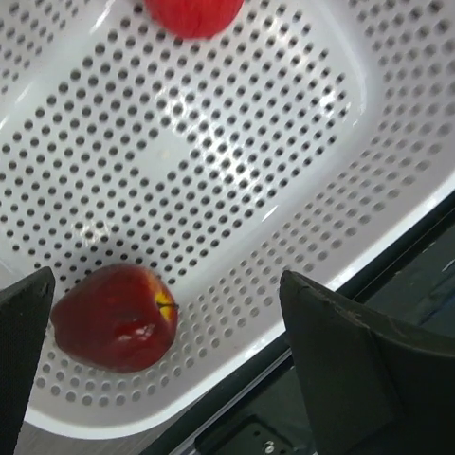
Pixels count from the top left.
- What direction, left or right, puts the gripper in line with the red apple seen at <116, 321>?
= left
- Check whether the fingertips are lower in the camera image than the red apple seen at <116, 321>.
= no
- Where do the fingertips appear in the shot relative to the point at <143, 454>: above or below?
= above
